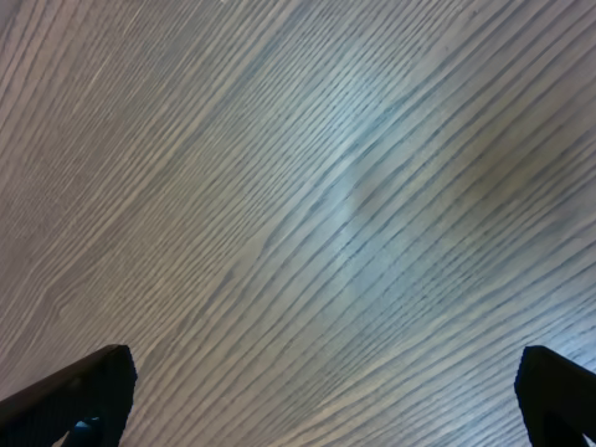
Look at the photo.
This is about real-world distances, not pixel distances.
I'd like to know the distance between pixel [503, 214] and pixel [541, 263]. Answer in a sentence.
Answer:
The actual distance between pixel [503, 214] and pixel [541, 263] is close to 38mm.
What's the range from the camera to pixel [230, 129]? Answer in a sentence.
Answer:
Along the camera's viewing axis, pixel [230, 129] is 281mm out.
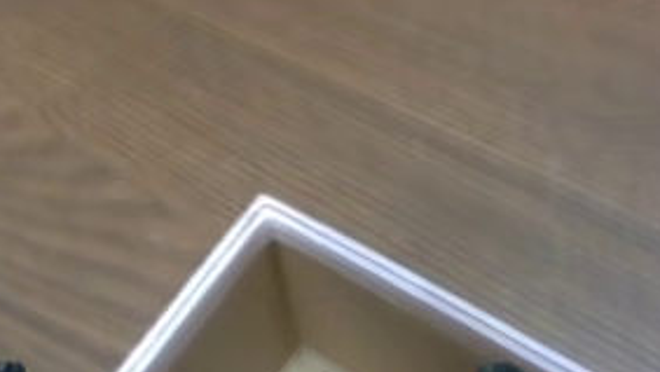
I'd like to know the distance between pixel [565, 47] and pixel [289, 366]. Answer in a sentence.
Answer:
The actual distance between pixel [565, 47] and pixel [289, 366] is close to 187mm.
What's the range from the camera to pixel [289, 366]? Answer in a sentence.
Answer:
Along the camera's viewing axis, pixel [289, 366] is 278mm out.
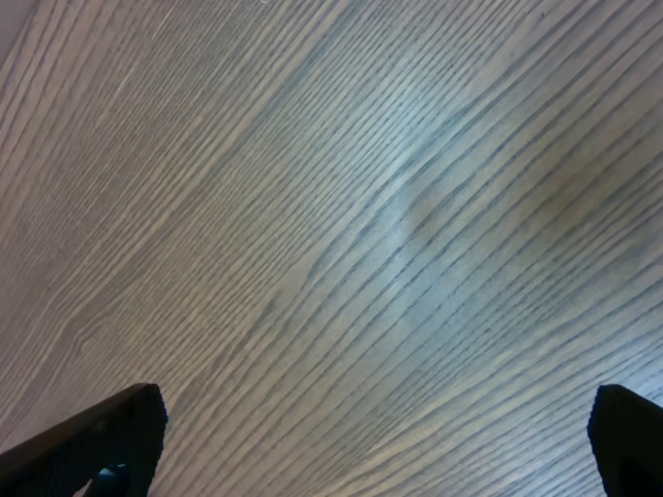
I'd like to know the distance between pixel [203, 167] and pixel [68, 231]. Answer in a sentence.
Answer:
The actual distance between pixel [203, 167] and pixel [68, 231] is close to 129mm.
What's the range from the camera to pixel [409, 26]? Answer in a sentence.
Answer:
Along the camera's viewing axis, pixel [409, 26] is 240mm out.
